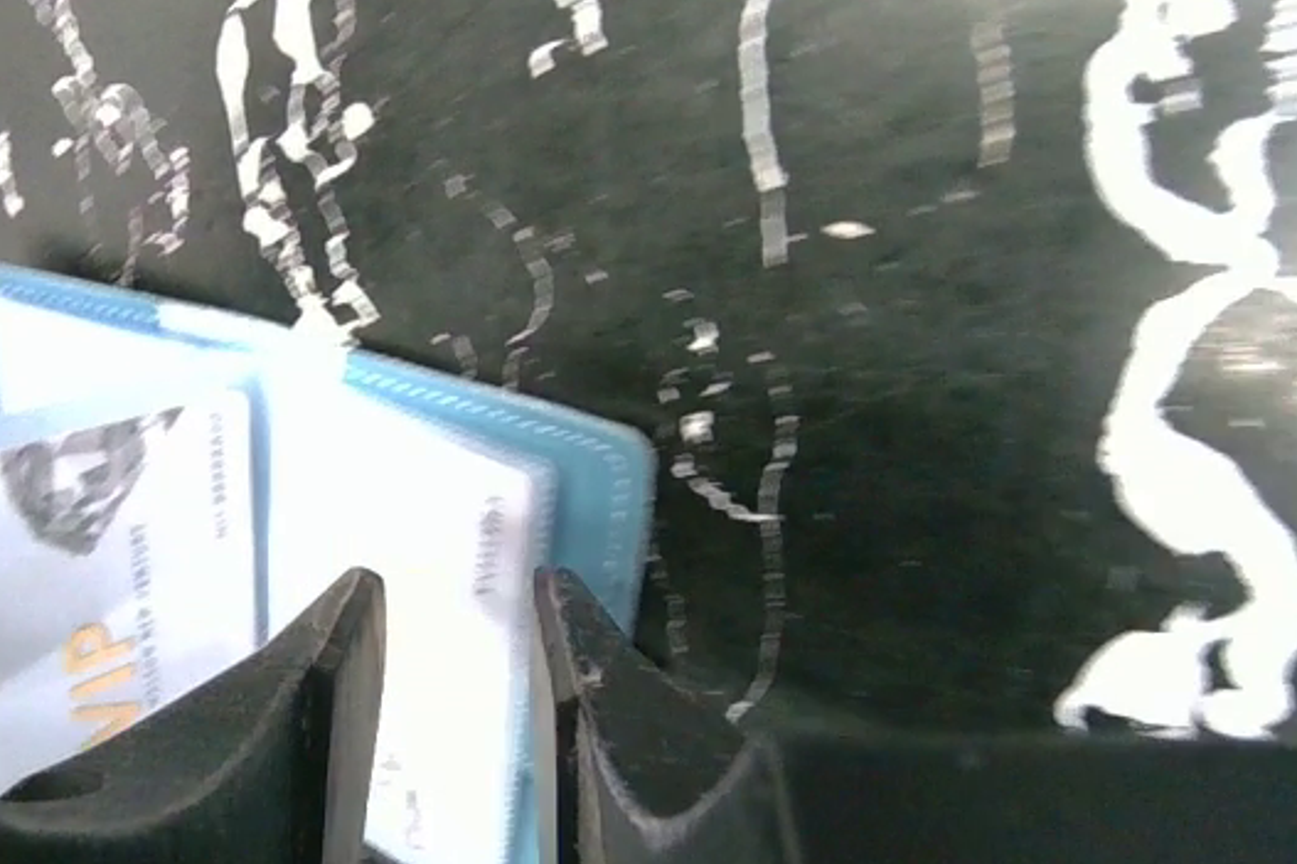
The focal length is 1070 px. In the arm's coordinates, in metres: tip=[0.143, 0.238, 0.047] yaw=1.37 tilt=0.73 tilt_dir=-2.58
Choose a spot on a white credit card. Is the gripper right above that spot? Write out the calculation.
White credit card: pixel (79, 540)
Going straight down, the gripper lands at: (545, 522)
Error right in the picture ≈ -0.069 m
Error up in the picture ≈ -0.005 m
Picture right, in the arm's axes = (cos(yaw), sin(yaw)) = (cos(1.37), sin(1.37)) = (0.199, 0.980)
Picture up, in the arm's axes = (-sin(yaw), cos(yaw)) = (-0.980, 0.199)
Move = error right · picture right + error up · picture up = -0.069 · (0.199, 0.980) + (-0.005) · (-0.980, 0.199) = (-0.009, -0.069) m
Target = tip + move = (0.143, 0.238) + (-0.009, -0.069) = (0.134, 0.169) m
Length of the move = √((-0.009)² + (-0.069)²) = 0.070 m
Lined up (within 0.02 m)? 0.070 ≥ 0.02, so no
